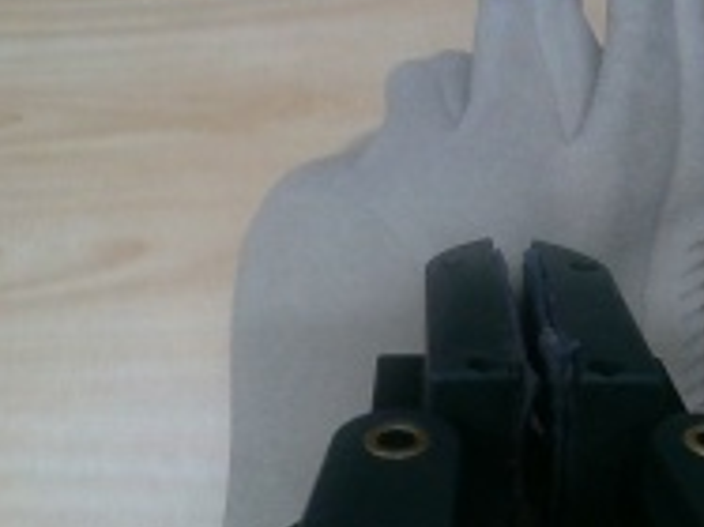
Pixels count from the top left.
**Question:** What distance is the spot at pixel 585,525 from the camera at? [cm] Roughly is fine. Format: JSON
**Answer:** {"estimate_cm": 8}

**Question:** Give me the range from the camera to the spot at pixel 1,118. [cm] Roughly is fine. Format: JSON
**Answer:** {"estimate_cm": 31}

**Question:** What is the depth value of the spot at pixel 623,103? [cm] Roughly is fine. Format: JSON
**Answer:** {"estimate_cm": 17}

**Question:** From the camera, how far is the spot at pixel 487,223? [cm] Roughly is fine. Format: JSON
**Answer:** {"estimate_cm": 18}

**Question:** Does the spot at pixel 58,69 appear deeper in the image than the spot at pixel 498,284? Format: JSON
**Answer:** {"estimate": true}

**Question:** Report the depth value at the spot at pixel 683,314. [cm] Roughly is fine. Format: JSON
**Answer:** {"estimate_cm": 16}

